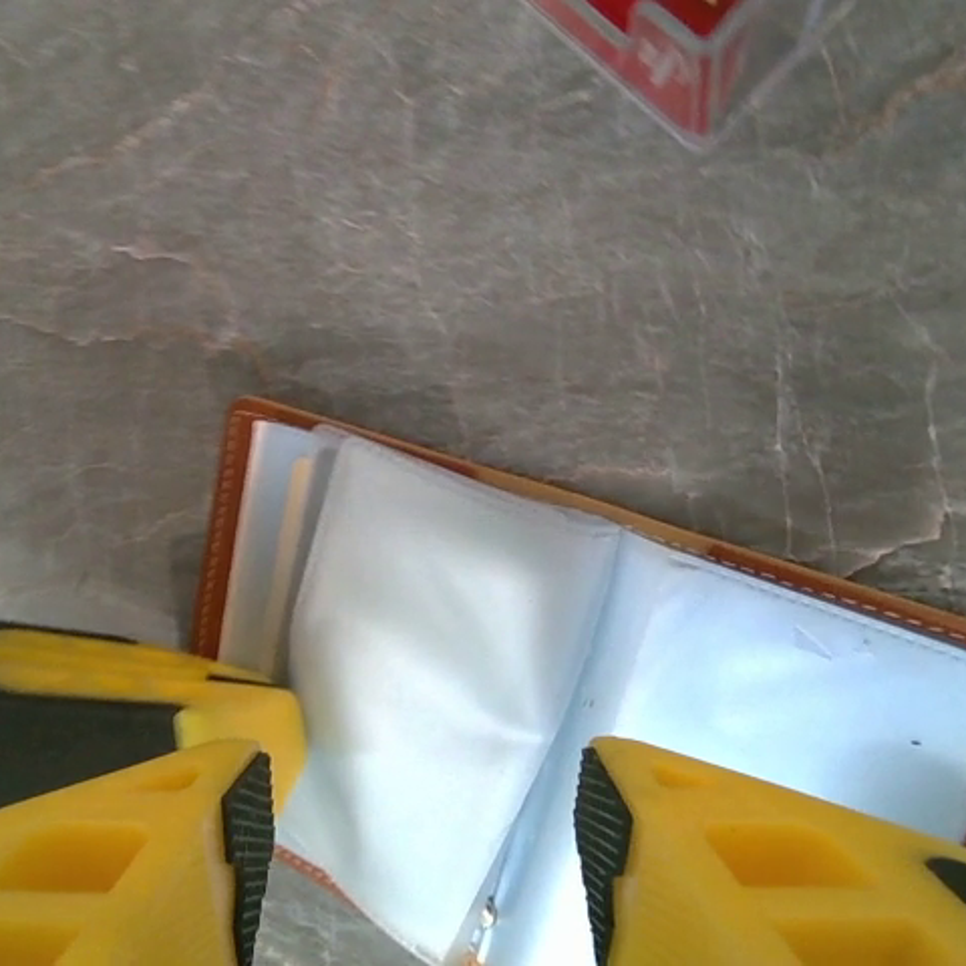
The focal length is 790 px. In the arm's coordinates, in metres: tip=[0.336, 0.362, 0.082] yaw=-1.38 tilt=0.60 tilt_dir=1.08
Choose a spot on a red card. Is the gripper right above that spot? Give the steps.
Red card: pixel (657, 49)
Where the gripper would land: (558, 653)
Error right in the picture ~ 0.013 m
Error up in the picture ~ 0.101 m
Picture right, in the arm's axes = (cos(yaw), sin(yaw)) = (cos(-1.38), sin(-1.38)) = (0.190, -0.982)
Picture up, in the arm's axes = (-sin(yaw), cos(yaw)) = (0.982, 0.190)
Move = error right * picture right + error up * picture up = 0.013 * (0.190, -0.982) + 0.101 * (0.982, 0.190) = (0.102, 0.006) m
Goal = tip + move = (0.336, 0.362) + (0.102, 0.006) = (0.438, 0.368) m
Distance to move = sqrt(0.102**2 + 0.006**2) = 0.102 m
Lined up (within 0.02 m)? 0.102 >= 0.02, so no
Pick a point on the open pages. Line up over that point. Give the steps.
Open pages: pixel (453, 665)
Where the gripper would land: (558, 653)
Error right in the picture ~ -0.020 m
Error up in the picture ~ -0.005 m
Picture right, in the arm's axes = (cos(yaw), sin(yaw)) = (cos(-1.38), sin(-1.38)) = (0.190, -0.982)
Picture up, in the arm's axes = (-sin(yaw), cos(yaw)) = (0.982, 0.190)
Move = error right * picture right + error up * picture up = -0.020 * (0.190, -0.982) + (-0.005) * (0.982, 0.190) = (-0.009, 0.019) m
Goal = tip + move = (0.336, 0.362) + (-0.009, 0.019) = (0.327, 0.381) m
Distance to move = sqrt((-0.009)**2 + 0.019**2) = 0.021 m
Lined up before the move (within 0.02 m)? 0.021 >= 0.02, so no
